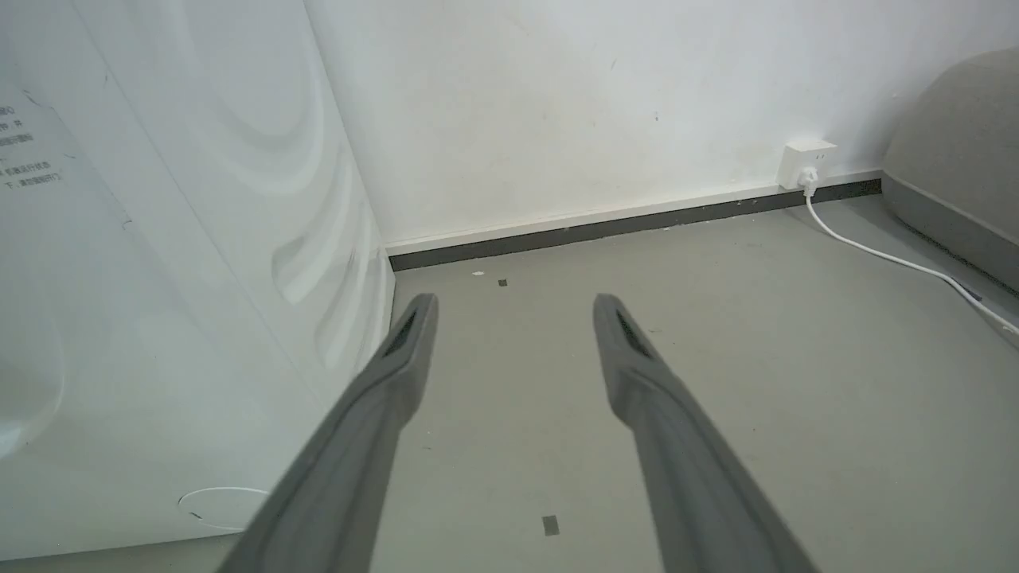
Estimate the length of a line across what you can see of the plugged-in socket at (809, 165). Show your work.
Real span ≈ 9.7 cm
Edge pixels: (782, 157), (827, 171)
Apparent span = √((827 − 782)² + (171 − 157)²) = 47 px
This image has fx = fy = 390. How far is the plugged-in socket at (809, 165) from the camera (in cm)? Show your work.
Distance = focal length × real span ÷ apparent span = 390 × 9.7 ÷ 47 = 80.5 cm
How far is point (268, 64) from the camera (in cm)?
40.4
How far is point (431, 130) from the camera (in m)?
0.688
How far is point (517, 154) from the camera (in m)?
0.733
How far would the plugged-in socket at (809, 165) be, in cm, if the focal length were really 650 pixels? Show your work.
Distance = focal length × real span ÷ apparent span = 650 × 9.7 ÷ 47 = 134.1 cm
